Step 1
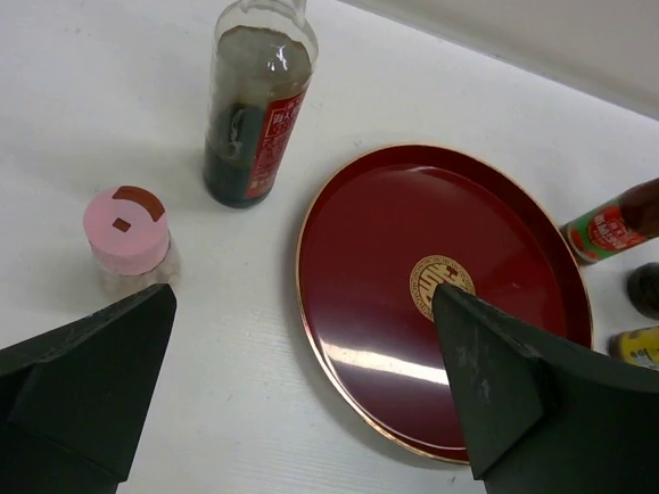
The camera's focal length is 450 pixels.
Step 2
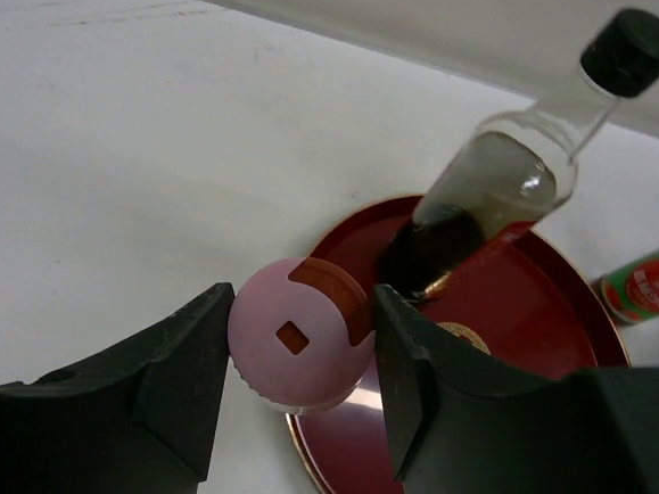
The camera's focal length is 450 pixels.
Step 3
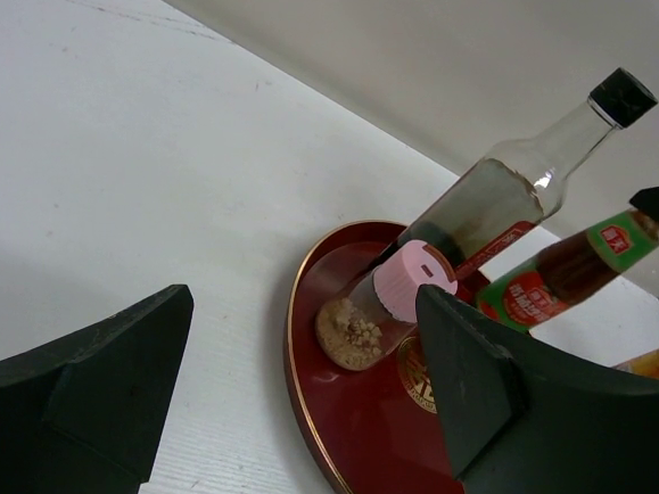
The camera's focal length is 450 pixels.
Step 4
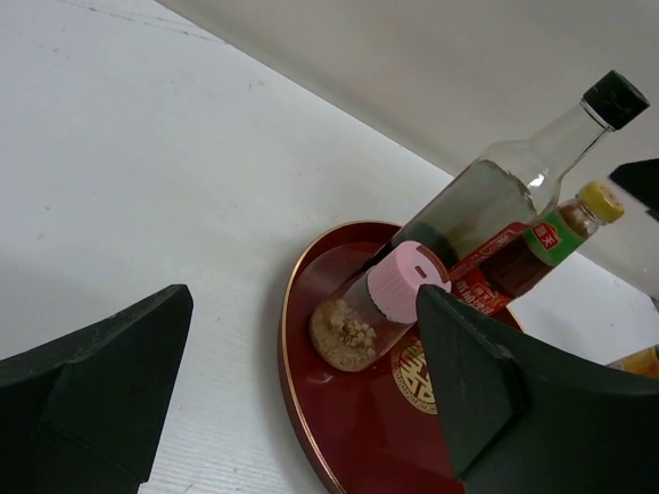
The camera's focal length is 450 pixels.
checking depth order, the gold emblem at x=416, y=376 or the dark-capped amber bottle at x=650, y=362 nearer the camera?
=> I'd say the gold emblem.
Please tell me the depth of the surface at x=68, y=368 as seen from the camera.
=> 8 cm.
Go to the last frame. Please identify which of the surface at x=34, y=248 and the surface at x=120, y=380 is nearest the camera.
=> The surface at x=120, y=380, I think.
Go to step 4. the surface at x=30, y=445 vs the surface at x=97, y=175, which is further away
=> The surface at x=97, y=175, I'd say.
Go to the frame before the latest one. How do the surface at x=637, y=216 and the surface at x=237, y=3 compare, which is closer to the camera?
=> The surface at x=637, y=216 sits closer.
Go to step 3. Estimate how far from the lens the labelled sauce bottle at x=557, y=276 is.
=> 33 cm from the camera.
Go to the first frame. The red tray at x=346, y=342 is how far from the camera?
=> Looks like 38 cm.
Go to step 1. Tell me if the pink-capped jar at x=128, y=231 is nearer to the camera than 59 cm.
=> yes
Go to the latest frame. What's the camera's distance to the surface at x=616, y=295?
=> About 74 cm.
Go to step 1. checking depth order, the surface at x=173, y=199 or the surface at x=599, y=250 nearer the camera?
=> The closer one is the surface at x=173, y=199.
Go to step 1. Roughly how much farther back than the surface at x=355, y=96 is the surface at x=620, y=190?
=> Around 7 cm deeper.
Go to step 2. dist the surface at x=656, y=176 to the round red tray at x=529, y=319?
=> 30 cm
